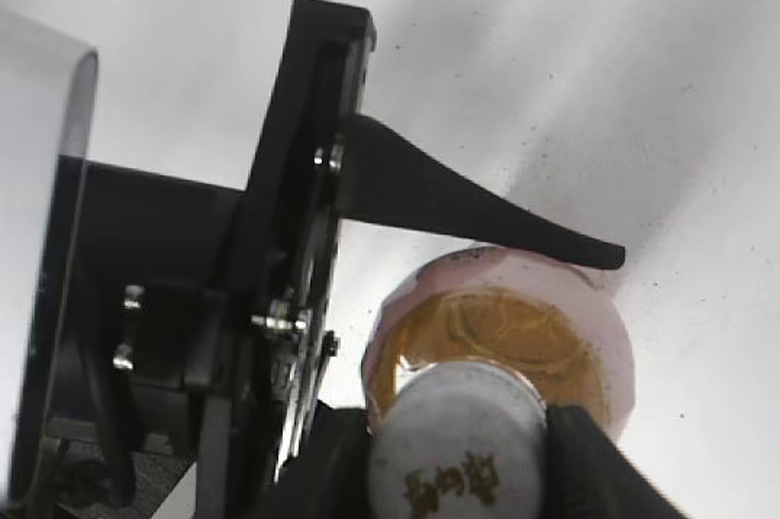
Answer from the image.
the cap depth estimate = 10.6cm
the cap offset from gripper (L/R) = 0.1cm to the left
